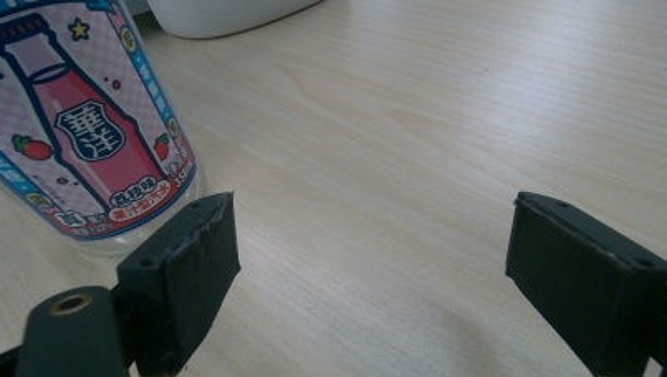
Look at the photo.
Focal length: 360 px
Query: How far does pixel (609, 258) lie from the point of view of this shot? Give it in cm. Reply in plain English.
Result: Relative to the camera, pixel (609, 258) sits at a depth of 6.2 centimeters.
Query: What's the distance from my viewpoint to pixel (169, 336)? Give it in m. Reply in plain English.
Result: The distance between the lens and pixel (169, 336) is 0.065 meters.
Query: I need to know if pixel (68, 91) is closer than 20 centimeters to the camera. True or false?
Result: true
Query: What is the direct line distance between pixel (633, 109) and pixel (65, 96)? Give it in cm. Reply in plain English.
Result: Going straight from pixel (633, 109) to pixel (65, 96) covers 24.9 centimeters.
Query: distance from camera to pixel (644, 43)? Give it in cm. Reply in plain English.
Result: The z-distance from the camera to pixel (644, 43) is 22.6 centimeters.
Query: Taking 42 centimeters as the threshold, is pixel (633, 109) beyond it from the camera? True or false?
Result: false
